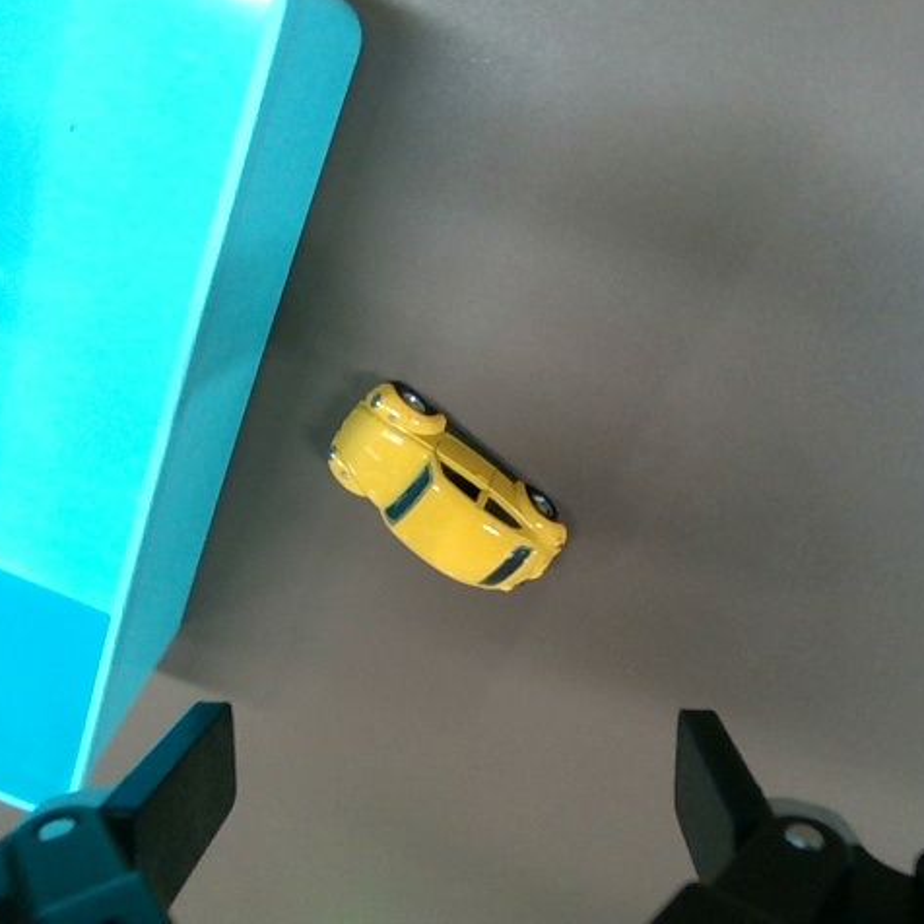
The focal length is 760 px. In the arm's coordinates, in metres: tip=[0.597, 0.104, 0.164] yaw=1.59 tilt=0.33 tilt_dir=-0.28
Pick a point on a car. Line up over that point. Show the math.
Car: at (449, 513)
Going straight down, the gripper lands at: (519, 453)
Error right in the picture: about -0.024 m
Error up in the picture: about -0.011 m
Picture right, in the arm's axes = (cos(yaw), sin(yaw)) = (cos(1.59), sin(1.59)) = (-0.019, 1.000)
Picture up, in the arm's axes = (-sin(yaw), cos(yaw)) = (-1.000, -0.019)
Move = error right * picture right + error up * picture up = -0.024 * (-0.019, 1.000) + (-0.011) * (-1.000, -0.019) = (0.011, -0.024) m
New position = tip + move = (0.597, 0.104) + (0.011, -0.024) = (0.608, 0.080) m
Length of the move = sqrt(0.011^2 + (-0.024)^2) = 0.026 m
Lined up before moving (within 0.02 m)? 0.026 >= 0.02, so no
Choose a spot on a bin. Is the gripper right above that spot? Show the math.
Bin: at (74, 284)
Going straight down, the gripper lands at: (519, 453)
Error right in the picture: about -0.180 m
Error up in the picture: about 0.074 m
Picture right, in the arm's axes = (cos(yaw), sin(yaw)) = (cos(1.59), sin(1.59)) = (-0.019, 1.000)
Picture up, in the arm's axes = (-sin(yaw), cos(yaw)) = (-1.000, -0.019)
Move = error right * picture right + error up * picture up = -0.180 * (-0.019, 1.000) + 0.074 * (-1.000, -0.019) = (-0.071, -0.181) m
New position = tip + move = (0.597, 0.104) + (-0.071, -0.181) = (0.526, -0.077) m
Length of the move = sqrt((-0.071)^2 + (-0.181)^2) = 0.194 m
Lined up (within 0.02 m)? 0.194 >= 0.02, so no
